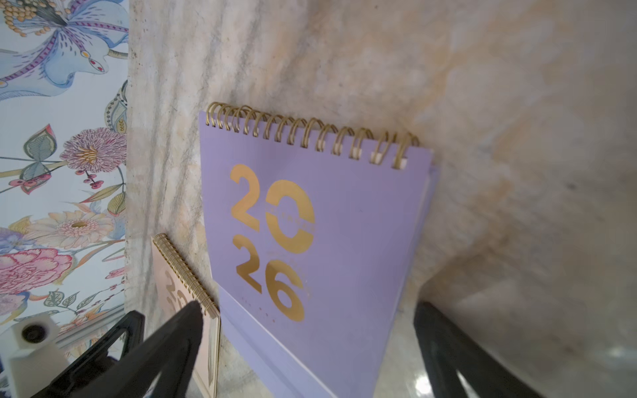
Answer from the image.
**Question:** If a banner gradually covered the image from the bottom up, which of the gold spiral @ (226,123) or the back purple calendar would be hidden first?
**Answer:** The back purple calendar

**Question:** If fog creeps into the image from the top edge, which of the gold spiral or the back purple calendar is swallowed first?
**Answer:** The gold spiral

